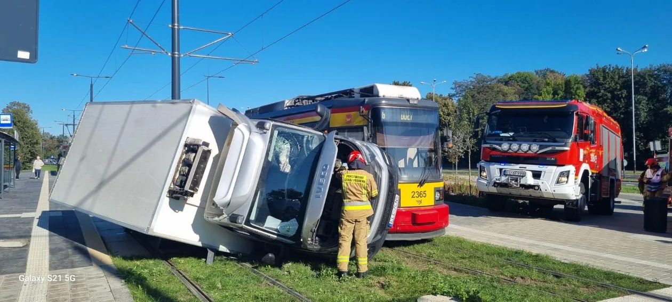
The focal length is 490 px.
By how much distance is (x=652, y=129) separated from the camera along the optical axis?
1769 inches

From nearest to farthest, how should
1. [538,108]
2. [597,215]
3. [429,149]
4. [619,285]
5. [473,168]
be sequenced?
[619,285], [429,149], [538,108], [597,215], [473,168]

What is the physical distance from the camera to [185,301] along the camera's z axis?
217 inches

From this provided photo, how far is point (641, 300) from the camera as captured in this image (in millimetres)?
5828

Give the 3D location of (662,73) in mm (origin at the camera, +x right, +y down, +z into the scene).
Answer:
(30294, -7221, 45844)

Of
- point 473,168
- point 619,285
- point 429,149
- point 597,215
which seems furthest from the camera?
point 473,168

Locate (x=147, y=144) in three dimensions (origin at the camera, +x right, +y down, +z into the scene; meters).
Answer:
(-2.77, -0.10, 7.25)

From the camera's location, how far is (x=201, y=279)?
21.2 feet

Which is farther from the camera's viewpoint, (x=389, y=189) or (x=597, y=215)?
(x=597, y=215)

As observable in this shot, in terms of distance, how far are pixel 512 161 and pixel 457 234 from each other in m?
3.10

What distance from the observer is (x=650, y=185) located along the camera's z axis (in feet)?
38.2

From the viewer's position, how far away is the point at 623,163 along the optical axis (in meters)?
21.3

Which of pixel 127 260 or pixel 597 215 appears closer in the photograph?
pixel 127 260

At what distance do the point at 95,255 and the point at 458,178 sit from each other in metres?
22.3

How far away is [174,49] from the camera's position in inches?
496

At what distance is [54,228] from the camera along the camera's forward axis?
10.4 metres

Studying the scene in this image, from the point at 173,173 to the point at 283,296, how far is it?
90.9 inches

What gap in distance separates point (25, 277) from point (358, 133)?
5.73 m

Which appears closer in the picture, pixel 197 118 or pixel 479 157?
pixel 197 118

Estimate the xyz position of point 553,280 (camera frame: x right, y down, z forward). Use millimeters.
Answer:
(3037, 1814, 6891)

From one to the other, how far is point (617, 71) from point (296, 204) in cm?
4689

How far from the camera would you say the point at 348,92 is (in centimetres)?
1143

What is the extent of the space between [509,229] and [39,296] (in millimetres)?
9668
